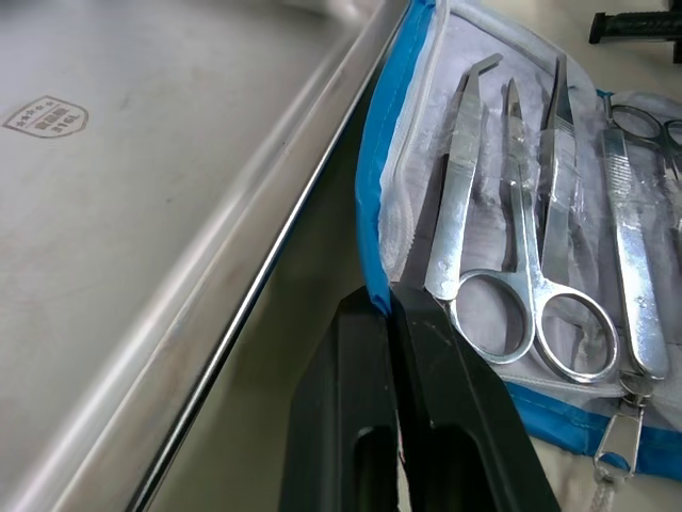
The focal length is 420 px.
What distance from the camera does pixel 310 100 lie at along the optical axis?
16.8 cm

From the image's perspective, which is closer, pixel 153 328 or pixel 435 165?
pixel 153 328

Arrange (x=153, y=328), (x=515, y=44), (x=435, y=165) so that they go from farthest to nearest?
(x=515, y=44)
(x=435, y=165)
(x=153, y=328)

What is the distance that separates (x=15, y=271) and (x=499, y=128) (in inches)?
5.95

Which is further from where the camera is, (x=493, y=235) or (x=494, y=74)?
(x=494, y=74)

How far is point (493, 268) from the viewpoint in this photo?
117 mm

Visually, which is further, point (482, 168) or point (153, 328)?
point (482, 168)

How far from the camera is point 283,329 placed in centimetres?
11.5

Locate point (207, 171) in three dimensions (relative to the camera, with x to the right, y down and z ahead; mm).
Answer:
(-44, -28, 137)

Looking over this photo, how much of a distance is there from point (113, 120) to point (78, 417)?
0.340 feet

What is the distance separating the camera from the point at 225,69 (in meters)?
0.174

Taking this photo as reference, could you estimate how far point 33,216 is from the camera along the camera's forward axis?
0.117 meters

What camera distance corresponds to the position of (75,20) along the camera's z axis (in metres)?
0.181

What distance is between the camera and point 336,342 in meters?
0.074

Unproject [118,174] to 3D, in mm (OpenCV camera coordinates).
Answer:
(-70, -26, 131)

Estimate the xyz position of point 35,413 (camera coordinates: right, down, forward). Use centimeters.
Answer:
(-6.6, 3.4, 9.0)

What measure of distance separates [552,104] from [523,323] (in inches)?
3.76

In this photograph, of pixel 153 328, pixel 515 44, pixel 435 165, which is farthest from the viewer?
pixel 515 44

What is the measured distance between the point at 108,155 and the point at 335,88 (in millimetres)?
76

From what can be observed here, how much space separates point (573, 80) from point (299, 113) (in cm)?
11.5

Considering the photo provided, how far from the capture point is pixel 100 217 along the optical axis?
0.120 meters

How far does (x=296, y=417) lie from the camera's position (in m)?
0.064

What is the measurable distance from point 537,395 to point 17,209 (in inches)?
5.82
